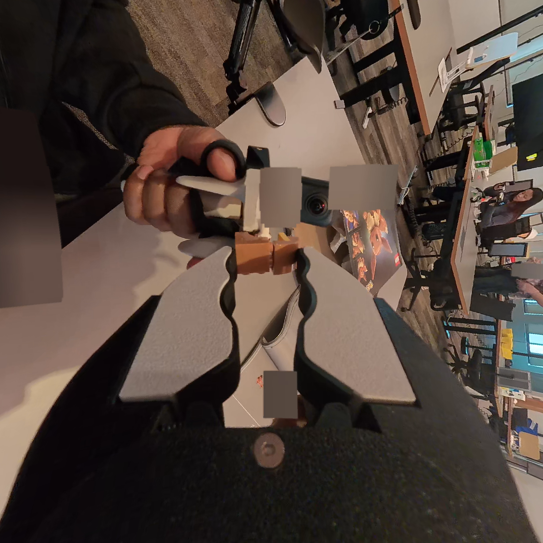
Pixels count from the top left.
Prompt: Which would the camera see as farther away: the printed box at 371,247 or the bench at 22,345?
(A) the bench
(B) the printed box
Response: B

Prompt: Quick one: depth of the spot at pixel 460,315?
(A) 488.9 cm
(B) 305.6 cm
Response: A

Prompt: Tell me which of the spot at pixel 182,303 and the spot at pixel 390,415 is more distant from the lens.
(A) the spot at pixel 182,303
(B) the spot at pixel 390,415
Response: A

